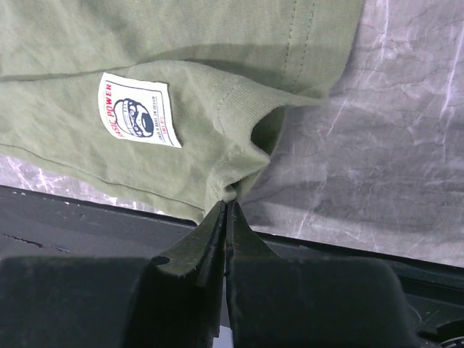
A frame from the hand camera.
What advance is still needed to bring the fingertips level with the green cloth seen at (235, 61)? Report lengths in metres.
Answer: 0.033
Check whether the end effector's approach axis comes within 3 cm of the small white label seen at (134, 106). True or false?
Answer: False.
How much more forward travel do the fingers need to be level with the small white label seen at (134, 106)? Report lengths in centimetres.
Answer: 3.8
